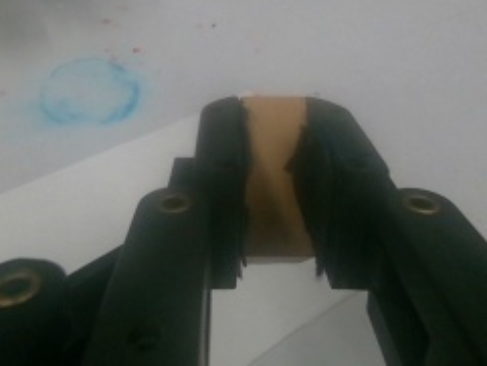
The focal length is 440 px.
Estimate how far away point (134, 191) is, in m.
0.192
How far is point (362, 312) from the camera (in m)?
0.171
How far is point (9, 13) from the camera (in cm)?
24.9
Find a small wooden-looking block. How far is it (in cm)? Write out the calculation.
Pixel: (273, 176)
Opposite edges: (275, 97), (280, 261)
Size in pixels = √((280 - 275)² + (261 - 97)²) = 164 px
True size ≈ 3.5 cm
Distance = focal length × true size / size in pixels = 440 × 3.5 / 164 = 9.4 cm
